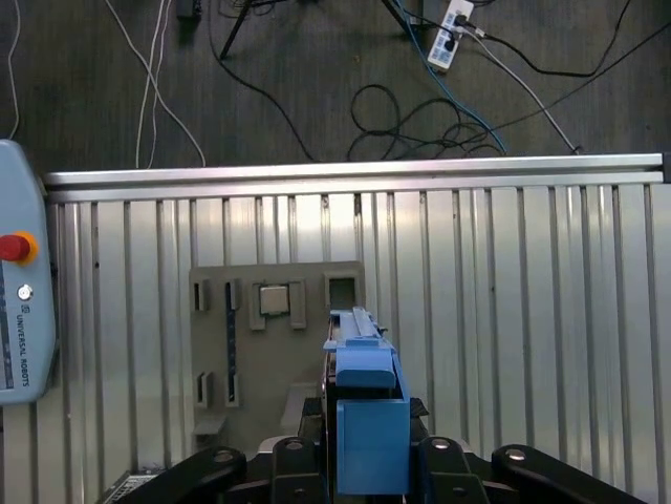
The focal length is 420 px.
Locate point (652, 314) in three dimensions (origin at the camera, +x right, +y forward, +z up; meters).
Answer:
(0.395, 0.508, -0.071)

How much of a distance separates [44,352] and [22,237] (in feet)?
0.423

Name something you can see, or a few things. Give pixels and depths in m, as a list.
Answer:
- disk (369, 421): 0.122 m
- grey fixture (275, 336): 0.491 m
- small square chip (275, 300): 0.484 m
- teach pendant (21, 316): 0.459 m

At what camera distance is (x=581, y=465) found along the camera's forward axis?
50.4cm

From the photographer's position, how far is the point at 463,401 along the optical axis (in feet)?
1.649

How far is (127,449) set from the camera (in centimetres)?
49.5

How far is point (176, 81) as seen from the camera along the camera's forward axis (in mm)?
1356

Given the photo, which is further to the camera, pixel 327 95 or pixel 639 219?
pixel 327 95

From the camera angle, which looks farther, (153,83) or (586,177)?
(153,83)

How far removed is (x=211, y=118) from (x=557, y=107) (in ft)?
3.775

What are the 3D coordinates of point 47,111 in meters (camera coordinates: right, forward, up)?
(-0.938, 1.352, 0.476)

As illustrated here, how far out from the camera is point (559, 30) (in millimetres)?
1390

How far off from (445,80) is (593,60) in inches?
20.40

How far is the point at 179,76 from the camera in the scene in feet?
4.449

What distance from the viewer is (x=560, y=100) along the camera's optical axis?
1.383 metres

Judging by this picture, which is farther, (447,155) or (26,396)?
(447,155)

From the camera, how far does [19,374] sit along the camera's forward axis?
45.9 centimetres

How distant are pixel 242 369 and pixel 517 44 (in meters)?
1.427
